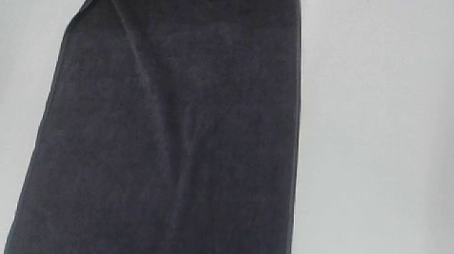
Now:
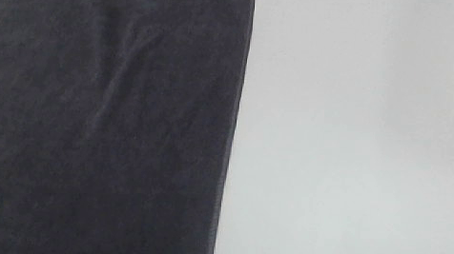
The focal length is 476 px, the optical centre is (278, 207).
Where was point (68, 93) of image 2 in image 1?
[146, 191]
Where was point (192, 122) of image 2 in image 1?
[255, 217]
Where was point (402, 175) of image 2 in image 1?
out of view
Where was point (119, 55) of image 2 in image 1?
[183, 146]
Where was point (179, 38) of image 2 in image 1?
[234, 122]
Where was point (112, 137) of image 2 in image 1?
[189, 236]
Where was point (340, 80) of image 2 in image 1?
[386, 162]
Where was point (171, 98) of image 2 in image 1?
[234, 192]
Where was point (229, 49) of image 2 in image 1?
[281, 133]
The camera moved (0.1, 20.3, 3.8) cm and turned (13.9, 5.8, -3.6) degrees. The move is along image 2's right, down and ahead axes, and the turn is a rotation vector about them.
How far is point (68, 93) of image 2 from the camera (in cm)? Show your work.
In image 1: (146, 191)
Lens distortion: small
Corrected for the turn = (146, 191) rotated by (-13.9, -5.8, 3.6) degrees = (87, 299)
Disparity in y = 299 - 93 = 206 px
Pixels from centre = 299 - 207 = 92 px
Depth = (focal length × move down - pixels from centre × move ahead) / disparity = (476 × 20.3 - 92 × 3.8) / 206 = (9662.8 - 349.6) / 206 = 9313.2 / 206 = 45.2 cm
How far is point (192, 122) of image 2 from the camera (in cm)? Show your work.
In image 1: (255, 217)
Lens distortion: small
Corrected for the turn = (255, 217) rotated by (-13.9, -5.8, 3.6) degrees = (200, 333)
Disparity in y = 333 - 122 = 211 px
Pixels from centre = 333 - 207 = 126 px
Depth = (focal length × move down - pixels from centre × move ahead) / disparity = (476 × 20.3 - 126 × 3.8) / 211 = (9662.8 - 478.8) / 211 = 9184 / 211 = 43.5 cm
